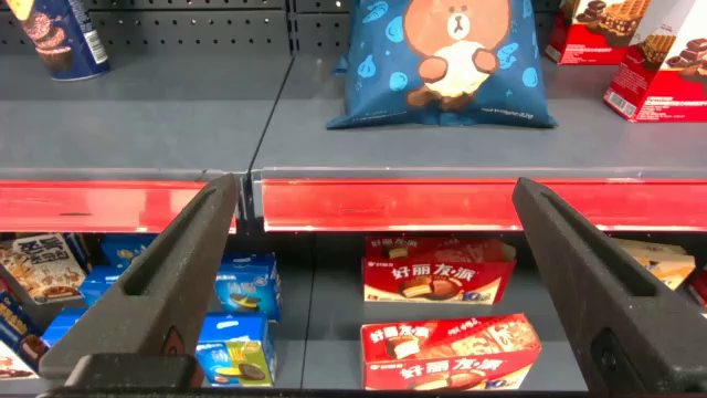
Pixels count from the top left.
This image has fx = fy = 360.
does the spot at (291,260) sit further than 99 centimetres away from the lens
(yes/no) No.
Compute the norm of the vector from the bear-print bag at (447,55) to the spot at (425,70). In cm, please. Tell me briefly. Just about 2.1 centimetres.
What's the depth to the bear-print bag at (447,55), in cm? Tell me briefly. Approximately 29.6 centimetres.
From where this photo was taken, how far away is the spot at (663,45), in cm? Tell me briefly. Close to 30.9 centimetres.
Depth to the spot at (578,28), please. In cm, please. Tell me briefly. Roughly 44.7 centimetres from the viewpoint.
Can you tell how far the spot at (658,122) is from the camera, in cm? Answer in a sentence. It's roughly 34.1 centimetres from the lens.
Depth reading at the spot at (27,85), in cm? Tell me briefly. About 41.7 centimetres.
